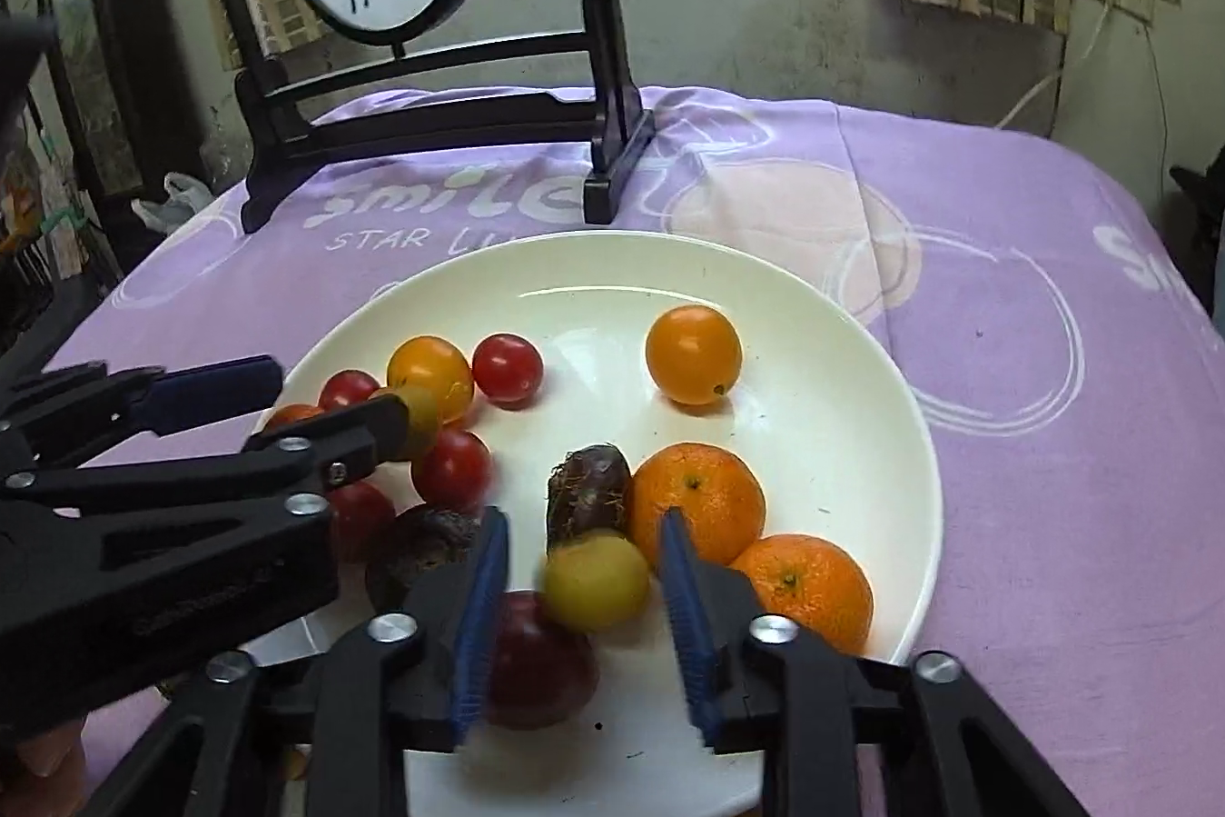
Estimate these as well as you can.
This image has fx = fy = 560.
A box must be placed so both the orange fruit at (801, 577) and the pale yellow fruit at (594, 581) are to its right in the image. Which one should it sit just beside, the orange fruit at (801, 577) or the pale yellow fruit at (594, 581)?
the pale yellow fruit

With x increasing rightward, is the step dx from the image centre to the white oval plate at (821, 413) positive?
yes

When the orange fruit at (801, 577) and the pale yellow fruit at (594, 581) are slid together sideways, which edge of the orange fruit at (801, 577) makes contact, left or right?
left

